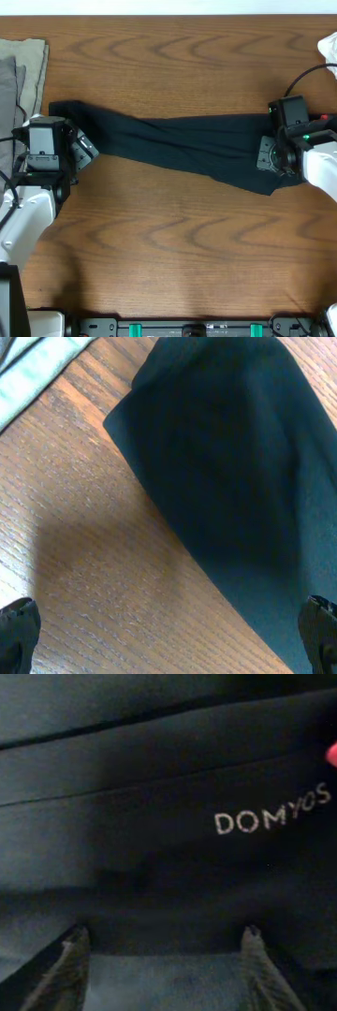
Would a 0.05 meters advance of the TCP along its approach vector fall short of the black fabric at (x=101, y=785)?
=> nope
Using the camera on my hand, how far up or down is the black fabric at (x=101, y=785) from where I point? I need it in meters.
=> 0.044 up
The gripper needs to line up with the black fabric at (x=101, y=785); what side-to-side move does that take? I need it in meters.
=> 0.019 to the left
